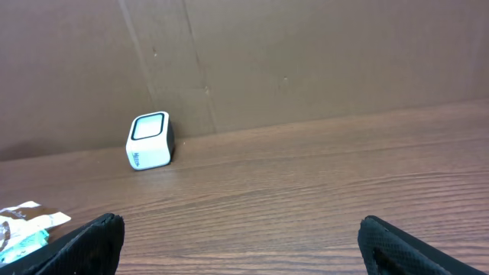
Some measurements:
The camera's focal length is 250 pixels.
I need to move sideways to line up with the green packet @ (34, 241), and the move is 28.6 centimeters to the left.
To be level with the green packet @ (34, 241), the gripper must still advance 17.3 centimeters.
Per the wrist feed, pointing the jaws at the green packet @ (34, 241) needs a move down.
